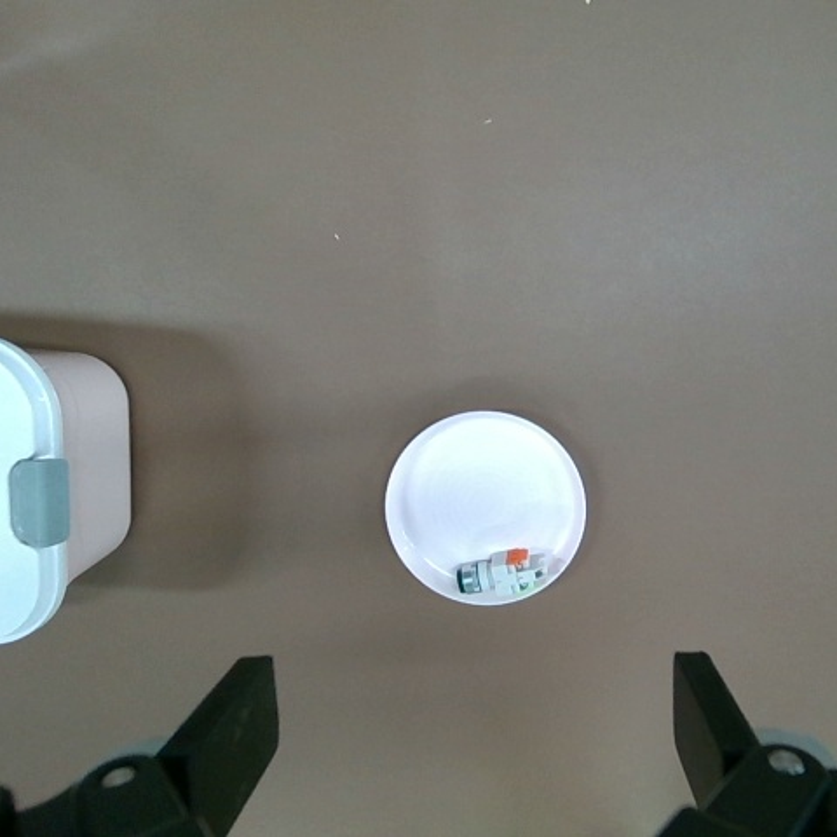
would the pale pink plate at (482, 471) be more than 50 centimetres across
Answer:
no
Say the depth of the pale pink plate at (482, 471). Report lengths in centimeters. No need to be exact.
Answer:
63 centimetres
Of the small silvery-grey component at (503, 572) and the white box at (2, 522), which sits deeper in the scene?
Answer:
the small silvery-grey component
